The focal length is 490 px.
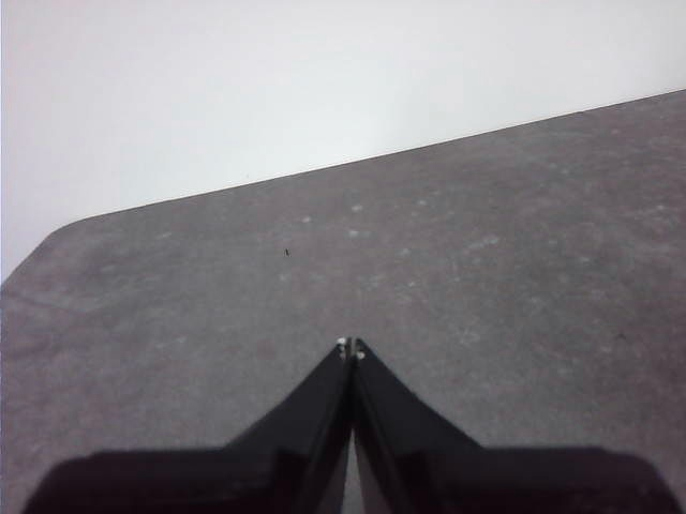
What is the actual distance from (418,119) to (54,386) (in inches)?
23.68

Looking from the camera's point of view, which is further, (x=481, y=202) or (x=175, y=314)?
(x=481, y=202)

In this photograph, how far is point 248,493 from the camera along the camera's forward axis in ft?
0.17

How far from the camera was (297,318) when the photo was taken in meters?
0.42

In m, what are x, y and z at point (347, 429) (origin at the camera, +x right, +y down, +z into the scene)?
(-0.001, 0.042, 0.119)

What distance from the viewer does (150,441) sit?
32.2cm

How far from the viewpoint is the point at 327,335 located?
39.0cm

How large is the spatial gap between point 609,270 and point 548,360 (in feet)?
0.42

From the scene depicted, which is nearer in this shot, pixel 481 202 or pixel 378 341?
pixel 378 341

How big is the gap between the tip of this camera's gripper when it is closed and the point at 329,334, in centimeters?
26.1

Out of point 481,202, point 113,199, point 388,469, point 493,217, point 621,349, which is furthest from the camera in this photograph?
point 113,199

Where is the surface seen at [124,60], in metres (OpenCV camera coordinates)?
(-0.306, -0.268, 0.664)

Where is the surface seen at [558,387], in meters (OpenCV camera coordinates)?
(0.129, 0.080, 0.302)

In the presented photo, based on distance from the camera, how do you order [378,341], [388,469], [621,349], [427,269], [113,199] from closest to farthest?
[388,469], [621,349], [378,341], [427,269], [113,199]

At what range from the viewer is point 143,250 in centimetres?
61.3

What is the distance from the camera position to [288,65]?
2.295 ft

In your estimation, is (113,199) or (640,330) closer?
(640,330)

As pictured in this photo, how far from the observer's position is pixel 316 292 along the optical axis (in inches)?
17.73

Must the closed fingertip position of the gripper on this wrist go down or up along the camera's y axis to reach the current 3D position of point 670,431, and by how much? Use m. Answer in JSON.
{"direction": "down", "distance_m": 0.067}

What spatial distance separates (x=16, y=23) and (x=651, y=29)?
90.6 centimetres

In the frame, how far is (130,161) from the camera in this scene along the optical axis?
0.73 meters

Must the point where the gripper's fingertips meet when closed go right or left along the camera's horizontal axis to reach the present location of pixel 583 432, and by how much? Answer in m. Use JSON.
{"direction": "right", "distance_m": 0.129}

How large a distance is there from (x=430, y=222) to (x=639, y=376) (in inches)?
11.10

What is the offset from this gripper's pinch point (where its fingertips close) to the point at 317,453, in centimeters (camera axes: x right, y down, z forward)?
(-0.5, 0.6, -5.1)

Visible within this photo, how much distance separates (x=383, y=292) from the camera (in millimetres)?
431

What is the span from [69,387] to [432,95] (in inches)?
24.26

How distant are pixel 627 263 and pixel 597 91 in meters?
0.50
